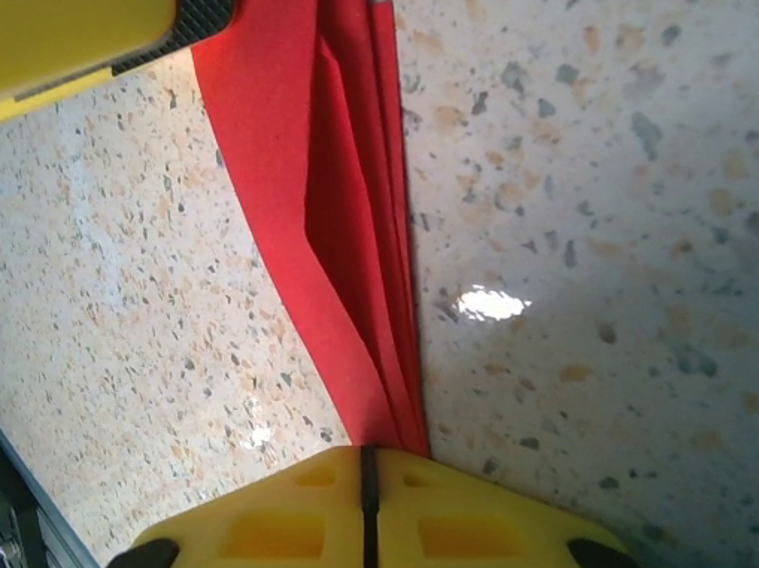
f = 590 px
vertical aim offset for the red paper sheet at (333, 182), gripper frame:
up: 5 centimeters
